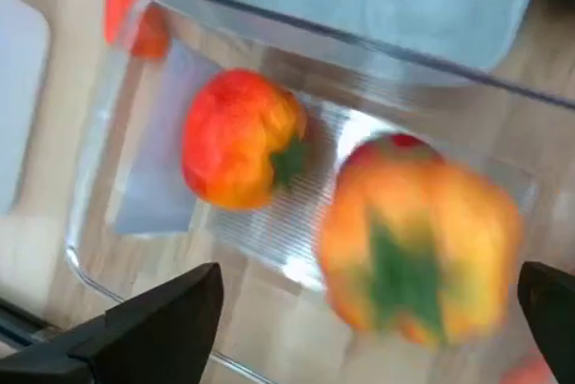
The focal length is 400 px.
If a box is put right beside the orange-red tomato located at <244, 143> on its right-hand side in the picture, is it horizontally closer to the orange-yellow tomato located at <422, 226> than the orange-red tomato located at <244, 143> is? yes
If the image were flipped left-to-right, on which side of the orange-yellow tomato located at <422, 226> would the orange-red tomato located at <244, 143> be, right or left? right
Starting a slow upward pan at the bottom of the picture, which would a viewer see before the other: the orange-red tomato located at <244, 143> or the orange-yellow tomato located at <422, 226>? the orange-yellow tomato
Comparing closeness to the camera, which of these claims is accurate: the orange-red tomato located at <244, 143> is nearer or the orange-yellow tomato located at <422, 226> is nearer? the orange-yellow tomato is nearer
